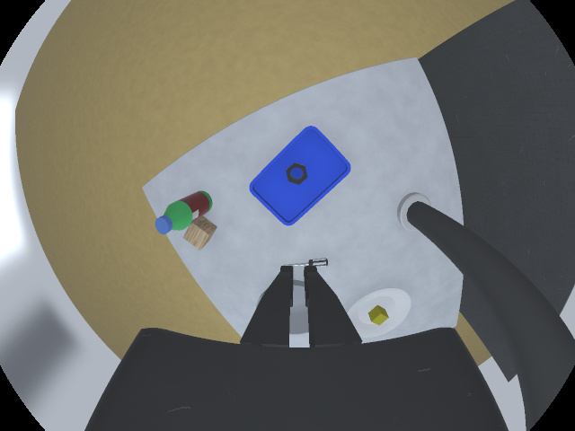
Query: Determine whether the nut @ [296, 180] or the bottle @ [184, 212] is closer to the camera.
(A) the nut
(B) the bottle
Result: (B)
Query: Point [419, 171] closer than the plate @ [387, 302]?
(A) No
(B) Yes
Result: (B)
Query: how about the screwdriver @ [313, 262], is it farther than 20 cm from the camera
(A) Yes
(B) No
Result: (A)
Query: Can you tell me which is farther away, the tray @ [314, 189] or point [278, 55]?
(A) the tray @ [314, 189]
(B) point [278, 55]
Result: (B)
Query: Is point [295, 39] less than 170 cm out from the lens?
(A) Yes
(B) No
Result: (A)
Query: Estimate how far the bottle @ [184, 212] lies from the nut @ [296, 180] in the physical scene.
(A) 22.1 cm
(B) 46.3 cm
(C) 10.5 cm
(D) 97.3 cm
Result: (A)
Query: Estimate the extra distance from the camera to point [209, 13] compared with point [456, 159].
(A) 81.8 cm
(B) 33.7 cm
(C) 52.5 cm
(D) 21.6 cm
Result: (B)
